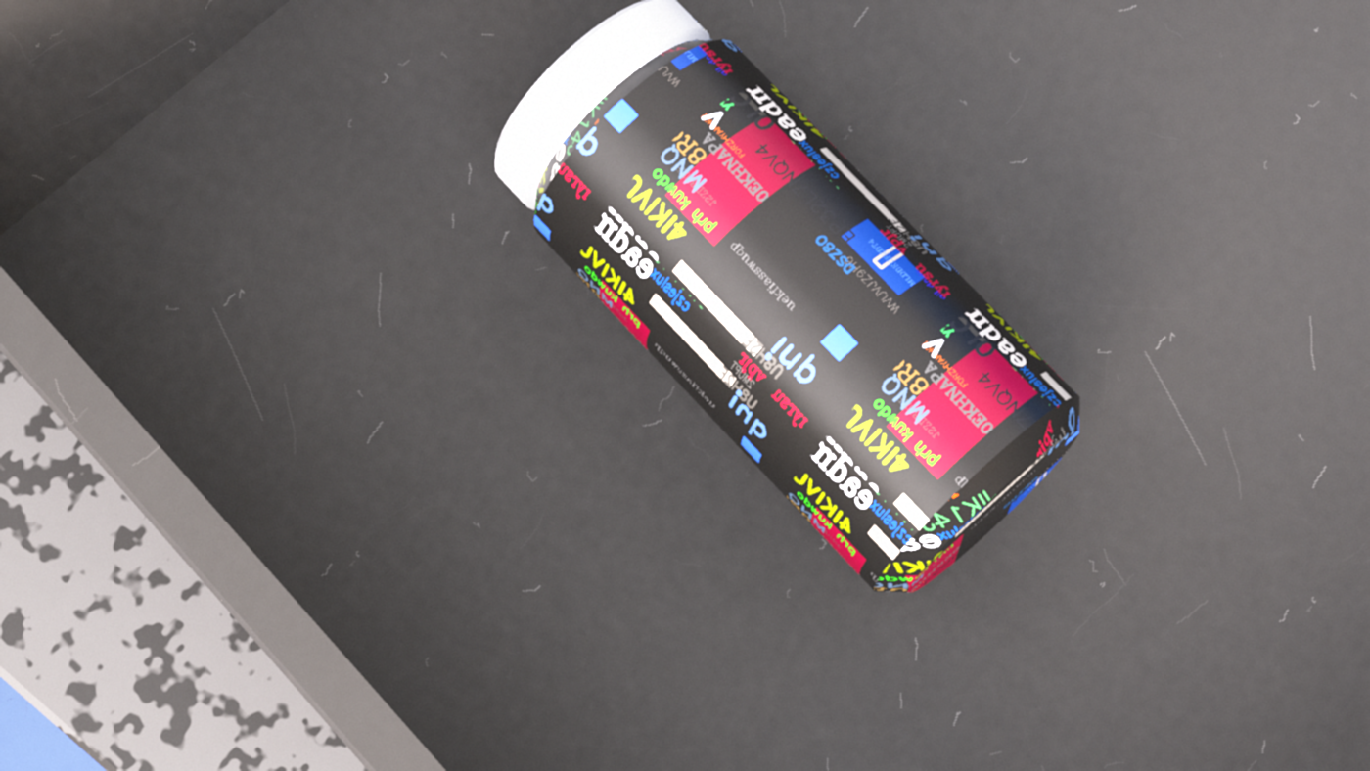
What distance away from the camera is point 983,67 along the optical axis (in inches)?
30.02

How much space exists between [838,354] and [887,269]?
0.082 feet

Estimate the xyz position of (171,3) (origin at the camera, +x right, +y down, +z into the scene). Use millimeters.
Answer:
(-130, -97, 719)

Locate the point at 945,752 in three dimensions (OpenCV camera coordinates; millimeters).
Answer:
(65, 92, 712)

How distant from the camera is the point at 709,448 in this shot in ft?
2.408

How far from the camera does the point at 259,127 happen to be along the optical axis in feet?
2.488

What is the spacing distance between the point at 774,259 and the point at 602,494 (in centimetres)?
9.1

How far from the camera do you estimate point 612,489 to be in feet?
2.399

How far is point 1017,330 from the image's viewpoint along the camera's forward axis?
0.742 meters

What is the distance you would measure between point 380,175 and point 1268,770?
0.908 feet

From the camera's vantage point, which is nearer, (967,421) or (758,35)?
(967,421)

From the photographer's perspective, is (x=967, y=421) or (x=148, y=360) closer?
(x=967, y=421)

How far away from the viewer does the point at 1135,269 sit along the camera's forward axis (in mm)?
747

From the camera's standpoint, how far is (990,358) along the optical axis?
0.674 metres

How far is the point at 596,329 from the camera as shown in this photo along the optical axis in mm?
743

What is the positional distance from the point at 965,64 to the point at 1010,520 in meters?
0.126

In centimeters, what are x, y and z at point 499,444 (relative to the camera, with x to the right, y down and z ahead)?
(-4.8, 1.5, 73.5)

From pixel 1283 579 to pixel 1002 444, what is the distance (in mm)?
106

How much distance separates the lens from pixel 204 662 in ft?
2.370

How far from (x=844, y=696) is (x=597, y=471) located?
0.282ft
